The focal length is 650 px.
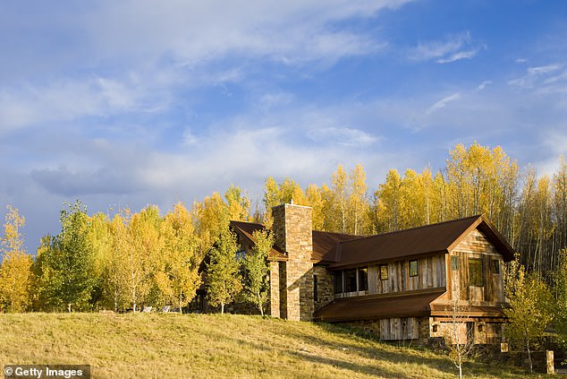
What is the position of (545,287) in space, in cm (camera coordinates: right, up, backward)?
(1438, -534, -3572)

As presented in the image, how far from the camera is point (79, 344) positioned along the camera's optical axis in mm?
27891

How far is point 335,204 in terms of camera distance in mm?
71688

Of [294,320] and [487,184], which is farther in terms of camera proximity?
[487,184]

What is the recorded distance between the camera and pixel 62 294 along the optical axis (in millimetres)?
38938

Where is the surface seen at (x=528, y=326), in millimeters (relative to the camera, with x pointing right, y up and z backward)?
(12540, -6990, -33312)

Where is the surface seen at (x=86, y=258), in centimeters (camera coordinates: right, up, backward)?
(-1195, -417, -3953)

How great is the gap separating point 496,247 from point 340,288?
1042cm

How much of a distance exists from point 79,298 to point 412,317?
19637 mm

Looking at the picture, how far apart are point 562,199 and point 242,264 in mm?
41321

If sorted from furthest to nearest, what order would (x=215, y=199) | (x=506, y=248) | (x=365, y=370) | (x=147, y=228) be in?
1. (x=215, y=199)
2. (x=147, y=228)
3. (x=506, y=248)
4. (x=365, y=370)

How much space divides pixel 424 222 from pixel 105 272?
32.9 meters

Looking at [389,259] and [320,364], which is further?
[389,259]

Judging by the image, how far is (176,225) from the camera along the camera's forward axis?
69.4m

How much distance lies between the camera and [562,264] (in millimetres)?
35562

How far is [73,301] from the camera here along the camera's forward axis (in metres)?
39.0

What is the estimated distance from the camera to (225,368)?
26.1m

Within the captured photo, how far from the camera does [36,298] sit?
142ft

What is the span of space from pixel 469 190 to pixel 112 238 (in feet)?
109

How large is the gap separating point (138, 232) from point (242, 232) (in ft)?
48.0

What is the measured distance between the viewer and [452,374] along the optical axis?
28828 millimetres

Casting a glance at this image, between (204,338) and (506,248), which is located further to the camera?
(506,248)

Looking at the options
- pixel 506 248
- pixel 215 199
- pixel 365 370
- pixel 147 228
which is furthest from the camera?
pixel 215 199
